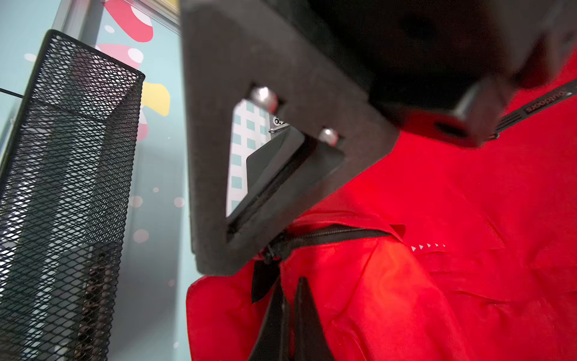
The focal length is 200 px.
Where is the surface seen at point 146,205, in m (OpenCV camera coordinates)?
(-0.271, 0.052, 0.378)

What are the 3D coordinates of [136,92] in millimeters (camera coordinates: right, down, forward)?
(-199, -100, 260)

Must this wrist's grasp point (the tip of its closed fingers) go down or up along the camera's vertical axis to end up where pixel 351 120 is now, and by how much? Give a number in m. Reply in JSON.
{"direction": "up", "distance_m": 0.065}

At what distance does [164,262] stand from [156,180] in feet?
0.488

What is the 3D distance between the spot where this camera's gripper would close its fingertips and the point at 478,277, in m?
0.235

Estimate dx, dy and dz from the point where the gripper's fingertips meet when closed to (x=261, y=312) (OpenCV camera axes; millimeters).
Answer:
(-34, 93, 131)

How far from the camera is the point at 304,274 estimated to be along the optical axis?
4.36 inches

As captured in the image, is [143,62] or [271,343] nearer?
[271,343]

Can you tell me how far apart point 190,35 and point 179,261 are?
440 mm

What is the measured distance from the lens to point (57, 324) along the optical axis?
15.7 centimetres

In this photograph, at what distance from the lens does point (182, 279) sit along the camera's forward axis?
0.383m

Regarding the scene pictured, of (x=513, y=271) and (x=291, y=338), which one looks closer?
(x=291, y=338)

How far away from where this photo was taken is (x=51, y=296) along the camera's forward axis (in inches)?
6.23

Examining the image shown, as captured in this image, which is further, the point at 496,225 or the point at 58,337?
the point at 496,225

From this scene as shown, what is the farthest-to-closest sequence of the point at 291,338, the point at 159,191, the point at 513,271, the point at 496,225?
the point at 159,191
the point at 496,225
the point at 513,271
the point at 291,338

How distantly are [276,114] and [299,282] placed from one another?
2.70 inches

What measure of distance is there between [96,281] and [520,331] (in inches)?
15.23

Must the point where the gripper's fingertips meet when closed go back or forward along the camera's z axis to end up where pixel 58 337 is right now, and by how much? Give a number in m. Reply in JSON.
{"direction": "forward", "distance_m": 0.060}

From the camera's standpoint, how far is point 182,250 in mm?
398

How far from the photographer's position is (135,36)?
44.6 centimetres

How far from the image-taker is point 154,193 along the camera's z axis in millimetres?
393

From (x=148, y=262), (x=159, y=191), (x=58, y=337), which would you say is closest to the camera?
(x=58, y=337)

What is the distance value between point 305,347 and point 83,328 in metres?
0.217

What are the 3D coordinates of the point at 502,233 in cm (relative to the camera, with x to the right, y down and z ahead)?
(23.2, 6.0, 22.1)

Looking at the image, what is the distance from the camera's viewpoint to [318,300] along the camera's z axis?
128 mm

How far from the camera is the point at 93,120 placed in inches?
12.57
